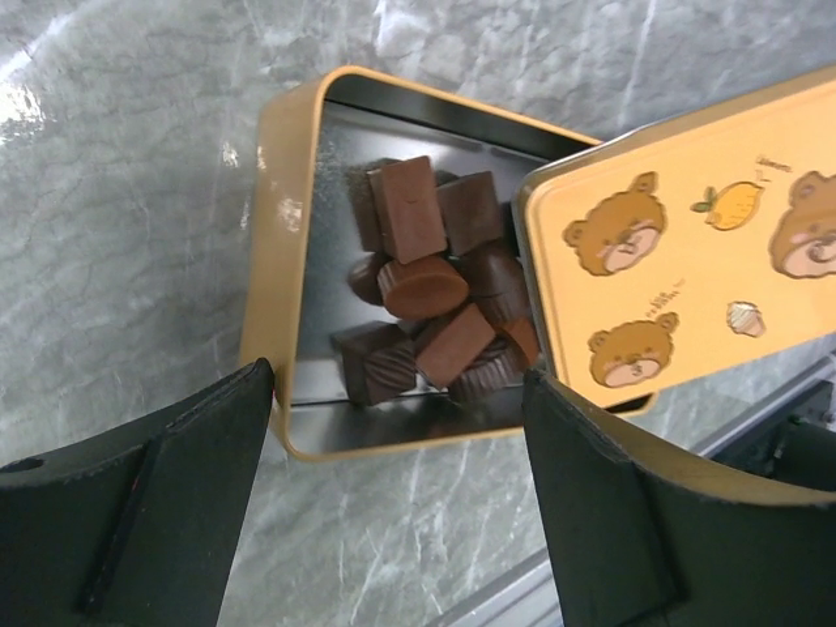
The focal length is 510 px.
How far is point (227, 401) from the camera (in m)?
0.12
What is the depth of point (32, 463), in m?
0.08
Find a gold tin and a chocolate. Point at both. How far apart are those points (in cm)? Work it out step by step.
Gold tin: at (681, 251), depth: about 20.1 cm
Chocolate: at (413, 235), depth: about 18.9 cm
Offset across the image: about 10.6 cm
Depth offset = 20.1 - 18.9 = 1.2 cm
Total distance = sqrt(offset across the image^2 + depth offset^2) = sqrt(10.6^2 + 1.2^2) = 10.7 cm
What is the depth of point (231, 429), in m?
0.12
